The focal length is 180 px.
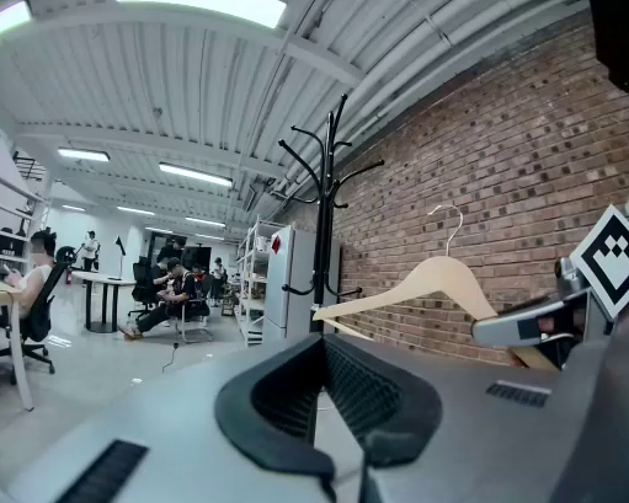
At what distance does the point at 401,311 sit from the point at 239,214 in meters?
4.234

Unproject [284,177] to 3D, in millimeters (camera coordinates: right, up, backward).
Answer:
(-468, 1156, -2773)

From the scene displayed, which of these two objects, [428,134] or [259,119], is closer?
[428,134]

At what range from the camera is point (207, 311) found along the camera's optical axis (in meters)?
2.533

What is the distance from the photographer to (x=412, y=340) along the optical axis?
3.352ft

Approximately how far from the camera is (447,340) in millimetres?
836

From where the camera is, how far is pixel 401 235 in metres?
1.249

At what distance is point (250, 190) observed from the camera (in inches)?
138.66

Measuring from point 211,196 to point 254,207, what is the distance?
3.600 feet

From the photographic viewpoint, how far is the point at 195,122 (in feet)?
6.515

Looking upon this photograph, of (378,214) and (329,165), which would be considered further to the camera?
(378,214)

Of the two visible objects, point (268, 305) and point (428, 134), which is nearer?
point (428, 134)

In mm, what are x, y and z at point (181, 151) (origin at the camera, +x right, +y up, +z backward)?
(-2056, 1518, -2317)

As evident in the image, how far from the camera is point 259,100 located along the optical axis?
5.614 ft

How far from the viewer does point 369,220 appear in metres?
1.584

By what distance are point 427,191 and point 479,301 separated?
1.188 meters

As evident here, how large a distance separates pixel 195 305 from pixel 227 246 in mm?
2317
